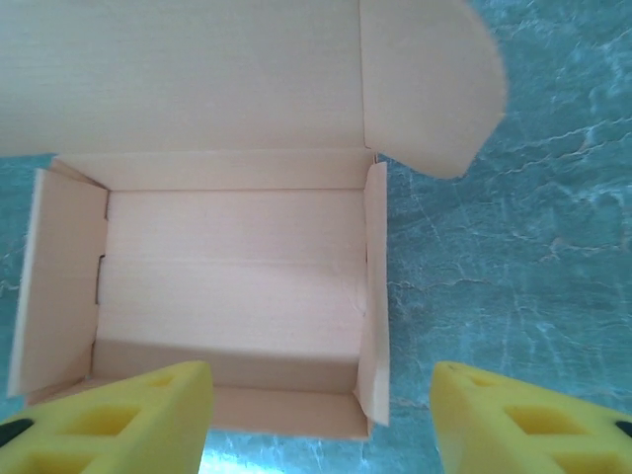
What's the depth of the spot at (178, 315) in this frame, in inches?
about 7.8 inches

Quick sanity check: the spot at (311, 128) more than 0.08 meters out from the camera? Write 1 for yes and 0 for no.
1

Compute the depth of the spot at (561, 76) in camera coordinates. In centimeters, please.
about 19.1 centimeters

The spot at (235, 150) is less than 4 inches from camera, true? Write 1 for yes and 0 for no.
0

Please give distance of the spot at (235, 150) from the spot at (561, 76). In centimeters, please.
about 16.5 centimeters

